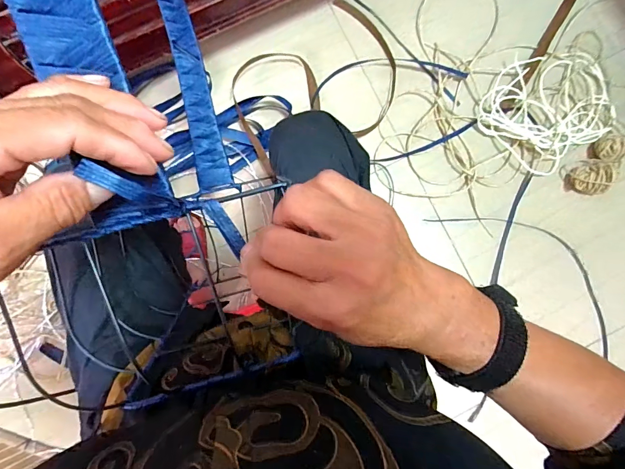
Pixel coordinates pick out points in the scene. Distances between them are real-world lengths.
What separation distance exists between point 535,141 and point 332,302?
2.986 feet

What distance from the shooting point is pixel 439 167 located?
907 mm

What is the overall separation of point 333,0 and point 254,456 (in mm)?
1024

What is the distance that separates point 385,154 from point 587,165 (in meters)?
0.49

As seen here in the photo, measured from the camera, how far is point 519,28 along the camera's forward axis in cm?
94.8

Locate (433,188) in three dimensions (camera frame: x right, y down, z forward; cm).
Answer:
(29.7, -11.3, 90.5)

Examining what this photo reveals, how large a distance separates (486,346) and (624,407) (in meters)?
0.10

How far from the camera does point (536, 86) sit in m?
0.93

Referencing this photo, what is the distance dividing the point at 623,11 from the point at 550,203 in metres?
0.56

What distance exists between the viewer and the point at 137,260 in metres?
0.45

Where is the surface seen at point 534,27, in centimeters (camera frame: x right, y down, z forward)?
(57.1, -53.2, 95.2)

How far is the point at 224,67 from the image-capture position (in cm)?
89.8

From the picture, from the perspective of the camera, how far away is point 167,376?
1.038 ft

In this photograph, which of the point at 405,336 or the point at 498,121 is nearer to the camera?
the point at 405,336

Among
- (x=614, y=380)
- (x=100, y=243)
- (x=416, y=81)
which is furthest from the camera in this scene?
(x=416, y=81)

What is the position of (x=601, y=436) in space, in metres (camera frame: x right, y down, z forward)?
(0.185, 0.129, 0.237)

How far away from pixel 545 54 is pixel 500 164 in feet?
1.01

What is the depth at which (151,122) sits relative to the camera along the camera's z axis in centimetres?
20.5

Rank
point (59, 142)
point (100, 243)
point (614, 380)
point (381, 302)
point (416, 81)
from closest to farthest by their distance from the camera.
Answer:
point (59, 142) < point (381, 302) < point (614, 380) < point (100, 243) < point (416, 81)

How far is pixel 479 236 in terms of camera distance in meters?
0.91

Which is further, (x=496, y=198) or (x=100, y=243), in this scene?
(x=496, y=198)

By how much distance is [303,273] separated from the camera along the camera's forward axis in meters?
0.19

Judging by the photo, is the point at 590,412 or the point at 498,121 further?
the point at 498,121
